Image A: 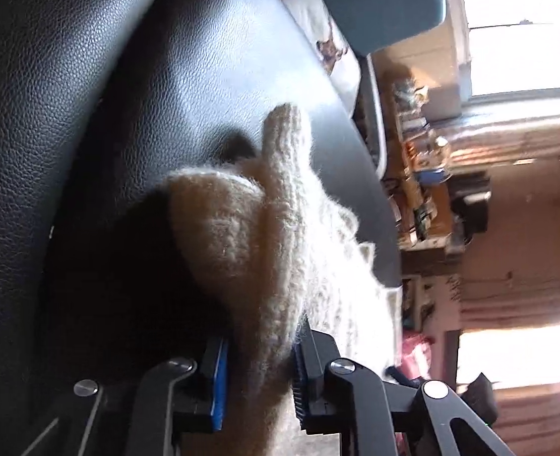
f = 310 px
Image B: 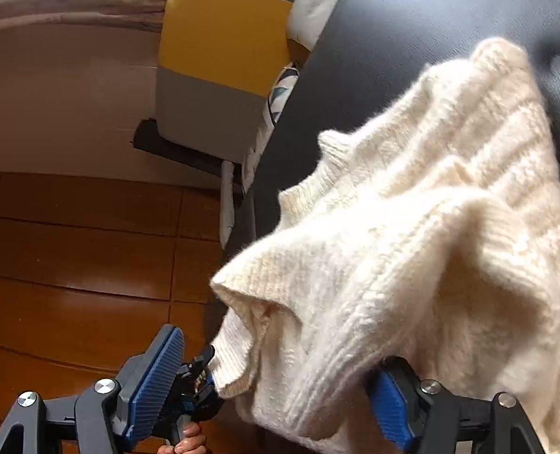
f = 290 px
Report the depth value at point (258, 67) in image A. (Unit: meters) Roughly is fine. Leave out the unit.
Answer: 0.23
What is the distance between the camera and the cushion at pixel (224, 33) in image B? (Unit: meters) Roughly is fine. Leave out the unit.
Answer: 0.78
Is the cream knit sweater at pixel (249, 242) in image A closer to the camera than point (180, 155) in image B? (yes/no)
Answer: yes
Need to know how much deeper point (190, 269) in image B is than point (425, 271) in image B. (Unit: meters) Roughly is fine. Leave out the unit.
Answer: 1.41
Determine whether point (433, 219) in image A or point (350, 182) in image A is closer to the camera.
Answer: point (350, 182) in image A
